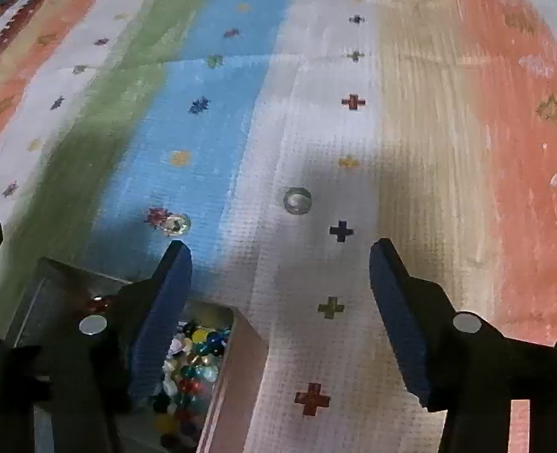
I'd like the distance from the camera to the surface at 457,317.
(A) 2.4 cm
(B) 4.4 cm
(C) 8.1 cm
C
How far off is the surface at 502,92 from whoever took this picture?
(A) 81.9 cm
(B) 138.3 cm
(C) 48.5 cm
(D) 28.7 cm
D
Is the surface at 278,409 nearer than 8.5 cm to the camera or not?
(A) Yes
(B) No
B
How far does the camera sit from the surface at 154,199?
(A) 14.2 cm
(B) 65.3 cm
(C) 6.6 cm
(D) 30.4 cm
D
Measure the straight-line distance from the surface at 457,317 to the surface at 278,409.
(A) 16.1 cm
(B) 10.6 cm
A
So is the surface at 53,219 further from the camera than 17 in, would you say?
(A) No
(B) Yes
A
